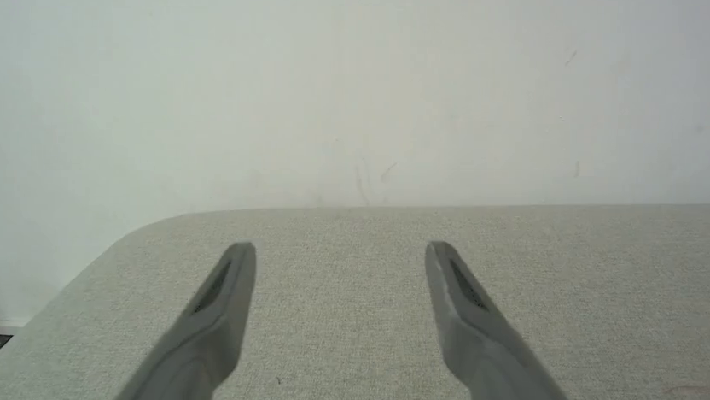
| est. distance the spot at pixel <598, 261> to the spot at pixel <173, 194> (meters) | 0.51 |
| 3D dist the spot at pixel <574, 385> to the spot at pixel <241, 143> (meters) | 0.44 |
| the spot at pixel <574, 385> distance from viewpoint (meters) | 0.21 |
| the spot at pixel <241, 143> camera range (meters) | 0.53 |
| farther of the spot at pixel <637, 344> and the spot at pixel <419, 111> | spot at pixel <419, 111> |
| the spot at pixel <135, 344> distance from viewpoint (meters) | 0.29 |
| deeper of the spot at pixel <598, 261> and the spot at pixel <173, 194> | spot at pixel <173, 194> |
